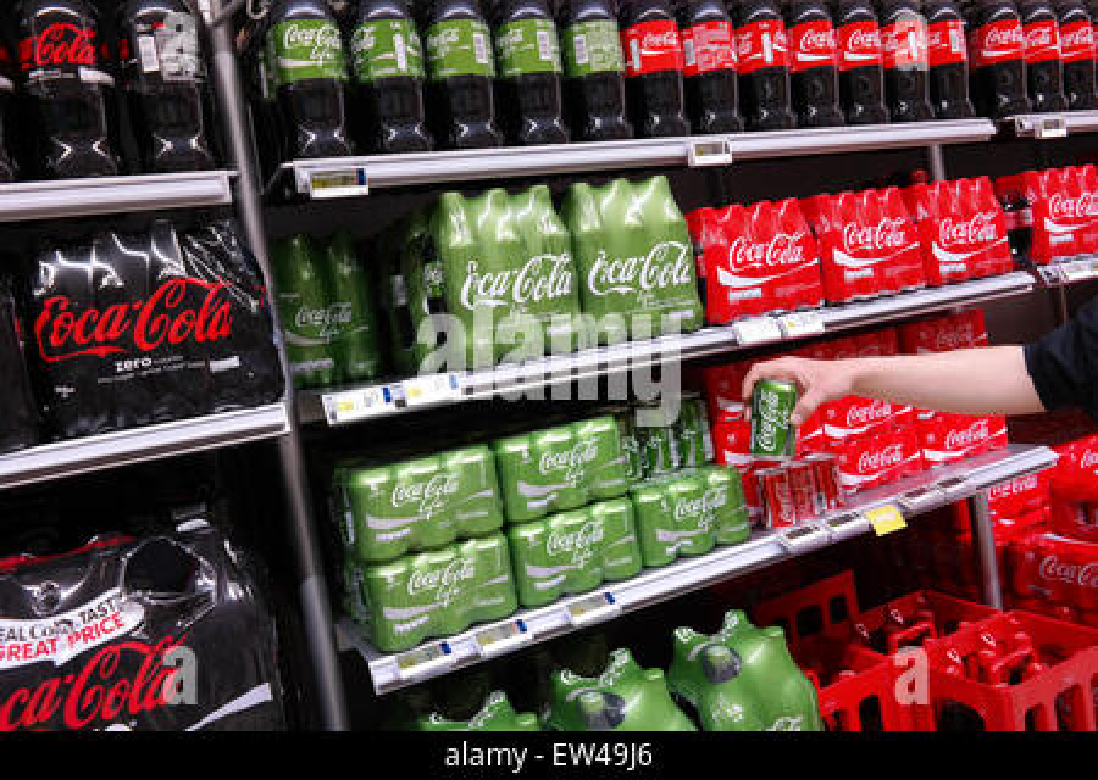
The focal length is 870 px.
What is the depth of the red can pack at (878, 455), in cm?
251.2
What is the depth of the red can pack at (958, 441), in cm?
262.7
